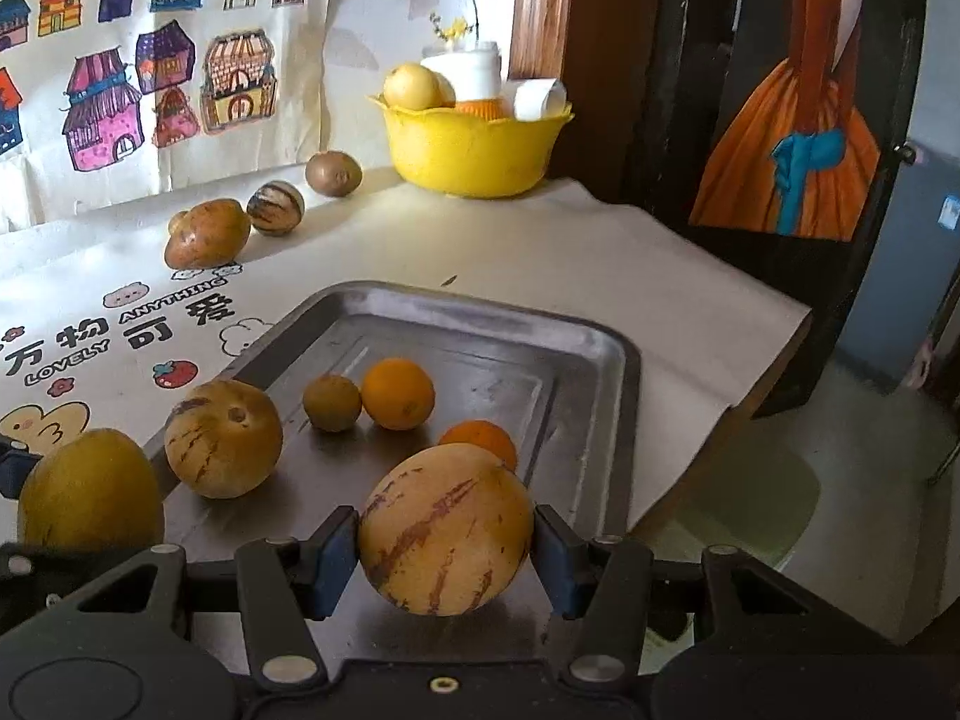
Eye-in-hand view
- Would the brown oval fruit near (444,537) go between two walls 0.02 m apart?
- No.
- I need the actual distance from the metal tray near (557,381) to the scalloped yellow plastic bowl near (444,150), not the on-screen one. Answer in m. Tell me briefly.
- ~0.291 m
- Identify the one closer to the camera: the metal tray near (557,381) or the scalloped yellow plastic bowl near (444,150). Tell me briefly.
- The metal tray is nearer the lens.
